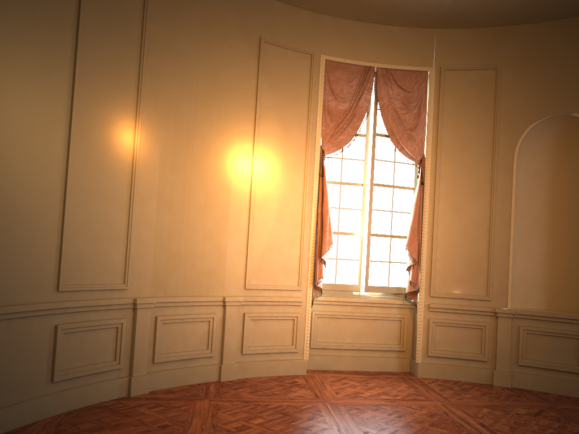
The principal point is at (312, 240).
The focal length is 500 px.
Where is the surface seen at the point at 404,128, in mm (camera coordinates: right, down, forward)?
(1127, -1369, 6147)

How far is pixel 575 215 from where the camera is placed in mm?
5953

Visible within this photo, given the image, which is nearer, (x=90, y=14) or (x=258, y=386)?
(x=90, y=14)

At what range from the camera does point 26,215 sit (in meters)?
3.64

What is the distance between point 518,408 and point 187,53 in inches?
188

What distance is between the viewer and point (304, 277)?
5.83 m

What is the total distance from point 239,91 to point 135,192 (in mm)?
1694

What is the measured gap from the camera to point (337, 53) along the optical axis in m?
6.02

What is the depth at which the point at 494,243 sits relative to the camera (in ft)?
19.4

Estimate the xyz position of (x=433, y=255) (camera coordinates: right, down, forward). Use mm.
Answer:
(1452, 187, 6032)

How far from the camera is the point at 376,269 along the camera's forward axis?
616 centimetres

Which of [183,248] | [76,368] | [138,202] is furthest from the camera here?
[183,248]

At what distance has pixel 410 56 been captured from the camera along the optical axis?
6.17m

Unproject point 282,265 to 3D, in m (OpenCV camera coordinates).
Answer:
(-0.35, 0.29, 5.72)

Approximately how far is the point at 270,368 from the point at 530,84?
4462 millimetres

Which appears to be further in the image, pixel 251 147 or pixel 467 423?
pixel 251 147

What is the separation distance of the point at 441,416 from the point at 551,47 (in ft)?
14.3

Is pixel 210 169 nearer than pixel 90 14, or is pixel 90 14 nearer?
pixel 90 14

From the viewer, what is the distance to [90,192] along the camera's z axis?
4191mm

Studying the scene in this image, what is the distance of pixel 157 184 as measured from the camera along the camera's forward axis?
4787 mm

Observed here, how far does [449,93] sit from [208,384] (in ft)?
14.3

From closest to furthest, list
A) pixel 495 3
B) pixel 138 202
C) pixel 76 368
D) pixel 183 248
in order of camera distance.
pixel 76 368 < pixel 138 202 < pixel 183 248 < pixel 495 3

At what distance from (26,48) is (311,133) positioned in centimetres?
306
